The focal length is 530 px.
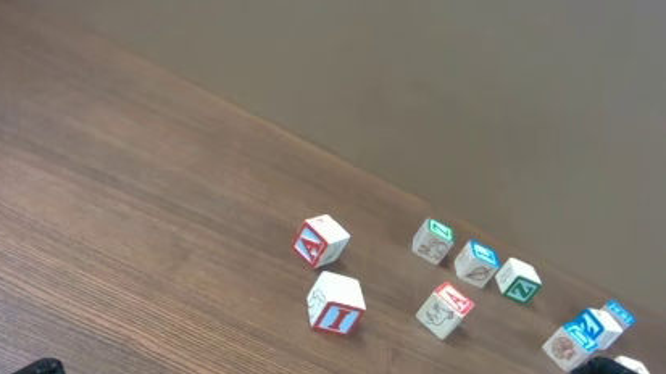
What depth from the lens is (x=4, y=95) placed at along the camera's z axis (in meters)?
0.425

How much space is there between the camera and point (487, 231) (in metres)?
0.651

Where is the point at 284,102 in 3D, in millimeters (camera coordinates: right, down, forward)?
(-56, -98, 615)

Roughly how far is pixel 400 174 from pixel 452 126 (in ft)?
0.276

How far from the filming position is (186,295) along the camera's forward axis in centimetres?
33.3

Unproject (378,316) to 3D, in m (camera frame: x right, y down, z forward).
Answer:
(0.035, 0.101, 0.406)

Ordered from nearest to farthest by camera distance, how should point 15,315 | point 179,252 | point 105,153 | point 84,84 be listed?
point 15,315
point 179,252
point 105,153
point 84,84

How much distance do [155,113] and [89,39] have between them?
0.506ft

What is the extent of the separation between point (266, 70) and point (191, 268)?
31.1cm

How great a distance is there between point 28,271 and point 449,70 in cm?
44.7

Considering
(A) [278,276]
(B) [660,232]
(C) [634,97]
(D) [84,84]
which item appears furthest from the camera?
(B) [660,232]

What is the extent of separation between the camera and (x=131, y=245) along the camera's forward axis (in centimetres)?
34.8

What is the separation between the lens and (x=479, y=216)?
0.646 m

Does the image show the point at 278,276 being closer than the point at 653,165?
Yes

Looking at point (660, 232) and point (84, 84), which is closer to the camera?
point (84, 84)

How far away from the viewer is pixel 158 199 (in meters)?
0.404

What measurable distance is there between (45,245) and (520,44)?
480mm

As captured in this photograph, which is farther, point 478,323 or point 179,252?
point 478,323

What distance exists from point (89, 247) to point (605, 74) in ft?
1.713

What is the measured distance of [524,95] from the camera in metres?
0.577

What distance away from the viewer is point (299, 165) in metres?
0.565

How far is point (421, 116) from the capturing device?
0.601m

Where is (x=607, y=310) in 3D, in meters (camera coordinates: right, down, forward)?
(0.294, 0.132, 0.556)
